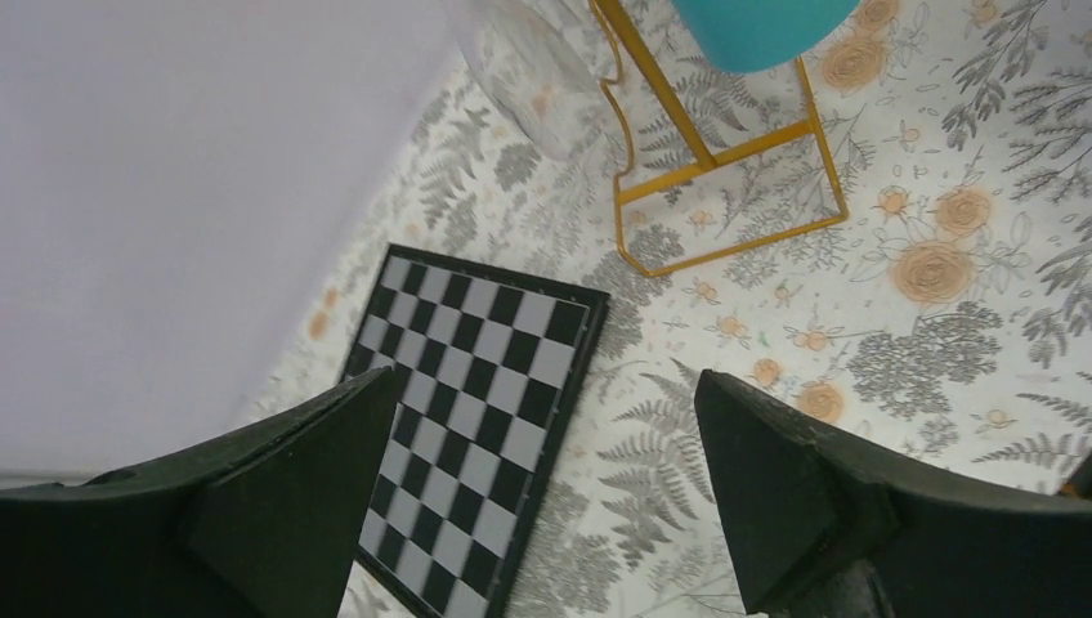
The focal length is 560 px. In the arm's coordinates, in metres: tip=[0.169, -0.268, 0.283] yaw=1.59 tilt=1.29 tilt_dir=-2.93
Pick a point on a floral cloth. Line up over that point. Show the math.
Floral cloth: at (904, 318)
Going straight down, the gripper lands at: (776, 464)
Gap right in the picture ≈ 0.089 m
Gap up in the picture ≈ 0.083 m
Picture right, in the arm's axes = (cos(yaw), sin(yaw)) = (cos(1.59), sin(1.59)) = (-0.019, 1.000)
Picture up, in the arm's axes = (-sin(yaw), cos(yaw)) = (-1.000, -0.019)
Move = gap right * picture right + gap up * picture up = 0.089 * (-0.019, 1.000) + 0.083 * (-1.000, -0.019) = (-0.085, 0.087) m
Goal = tip + move = (0.169, -0.268) + (-0.085, 0.087) = (0.084, -0.181) m
Length of the move = sqrt((-0.085)^2 + 0.087^2) = 0.122 m
Lined up before the move (within 0.02 m)? 0.122 >= 0.02, so no
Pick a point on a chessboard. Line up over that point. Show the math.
Chessboard: at (483, 331)
Going straight down, the gripper lands at: (776, 464)
Gap right in the picture ≈ -0.241 m
Gap up in the picture ≈ 0.132 m
Picture right, in the arm's axes = (cos(yaw), sin(yaw)) = (cos(1.59), sin(1.59)) = (-0.019, 1.000)
Picture up, in the arm's axes = (-sin(yaw), cos(yaw)) = (-1.000, -0.019)
Move = gap right * picture right + gap up * picture up = -0.241 * (-0.019, 1.000) + 0.132 * (-1.000, -0.019) = (-0.127, -0.244) m
Goal = tip + move = (0.169, -0.268) + (-0.127, -0.244) = (0.042, -0.512) m
Length of the move = sqrt((-0.127)^2 + (-0.244)^2) = 0.275 m
Lined up before the move (within 0.02 m)? 0.275 >= 0.02, so no
